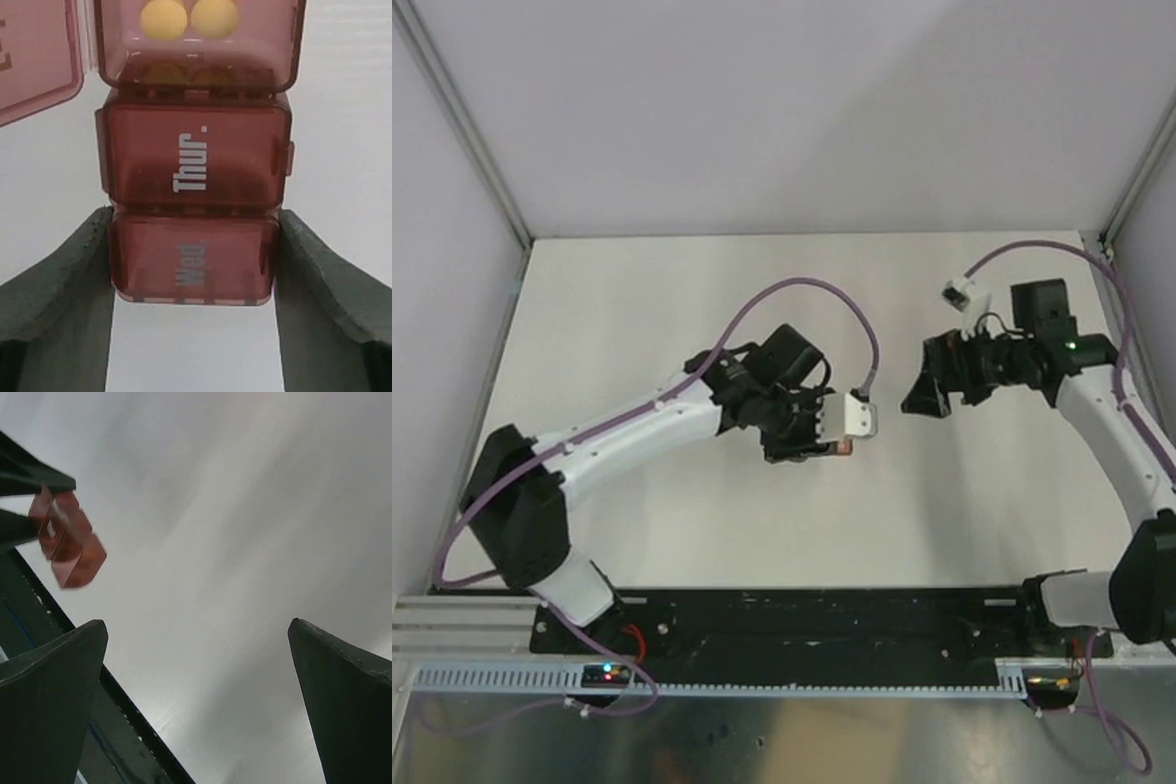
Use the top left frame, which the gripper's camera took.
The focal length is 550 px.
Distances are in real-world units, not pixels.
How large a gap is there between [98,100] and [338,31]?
115 mm

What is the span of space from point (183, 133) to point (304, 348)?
0.047 meters

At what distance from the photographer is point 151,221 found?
0.409ft

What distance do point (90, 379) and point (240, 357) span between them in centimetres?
21.5

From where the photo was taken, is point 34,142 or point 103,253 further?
point 34,142

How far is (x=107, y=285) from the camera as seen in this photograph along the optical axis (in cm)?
12.7

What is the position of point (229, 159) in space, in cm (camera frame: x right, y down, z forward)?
(0.7, -0.8, 11.5)

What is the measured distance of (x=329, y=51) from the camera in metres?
0.236

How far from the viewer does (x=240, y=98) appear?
0.109 m

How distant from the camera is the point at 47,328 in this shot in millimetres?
80

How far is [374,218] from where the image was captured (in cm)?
26.5

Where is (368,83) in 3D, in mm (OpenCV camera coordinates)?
(77, -50, 239)

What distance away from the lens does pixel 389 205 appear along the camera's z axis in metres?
0.262

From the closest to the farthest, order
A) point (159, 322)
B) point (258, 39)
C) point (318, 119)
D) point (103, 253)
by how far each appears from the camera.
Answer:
point (258, 39), point (103, 253), point (318, 119), point (159, 322)

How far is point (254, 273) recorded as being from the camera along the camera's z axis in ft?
0.433

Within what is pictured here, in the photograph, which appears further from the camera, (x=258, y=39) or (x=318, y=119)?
(x=318, y=119)

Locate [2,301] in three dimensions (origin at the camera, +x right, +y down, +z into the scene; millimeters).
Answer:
(-31, 17, 90)

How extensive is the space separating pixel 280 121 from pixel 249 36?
0.061ft

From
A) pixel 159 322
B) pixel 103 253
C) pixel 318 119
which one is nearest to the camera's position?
pixel 103 253

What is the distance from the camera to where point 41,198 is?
0.956ft

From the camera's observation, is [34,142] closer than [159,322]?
Yes

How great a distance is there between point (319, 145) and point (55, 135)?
130 mm
